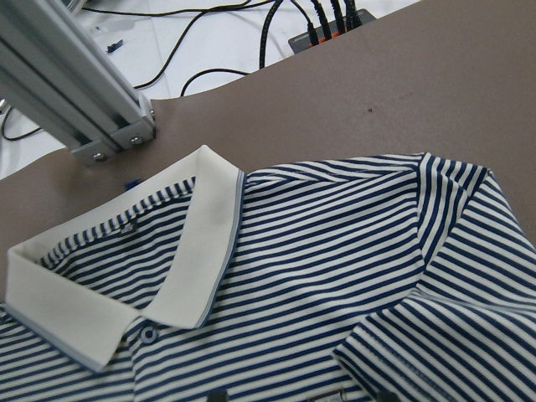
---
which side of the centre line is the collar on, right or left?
left
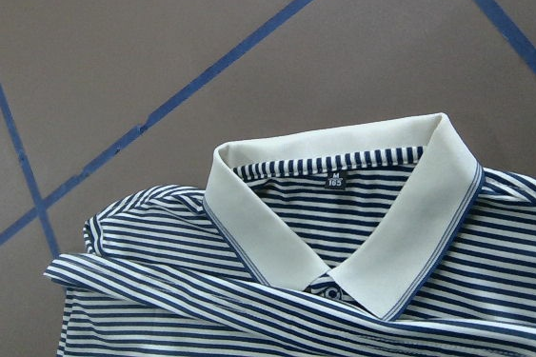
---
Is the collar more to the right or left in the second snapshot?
right
